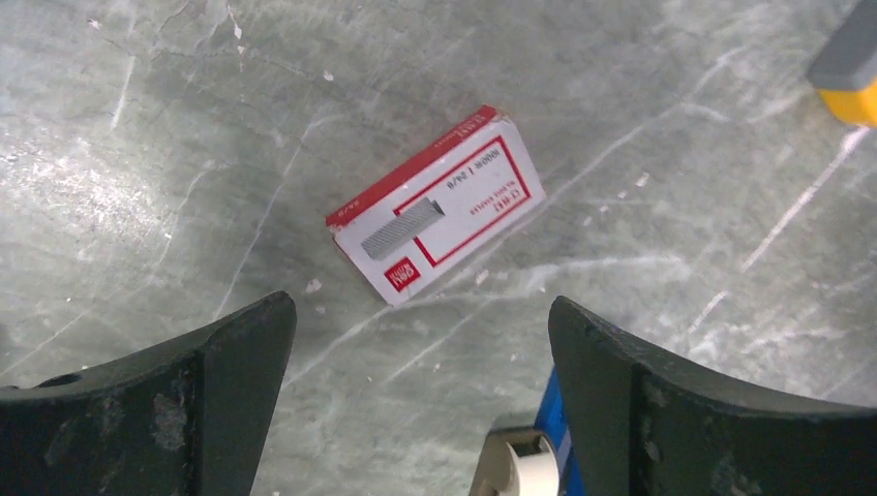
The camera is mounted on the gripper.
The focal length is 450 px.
What side-to-side motion aligns the claw with the small red-and-white staple box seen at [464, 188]? A rough figure will do.
=> Should be 15 mm to the right.
Tool tip moves 10 mm along its heading. Still short of the small red-and-white staple box afterwards? Answer yes or no.
=> Yes
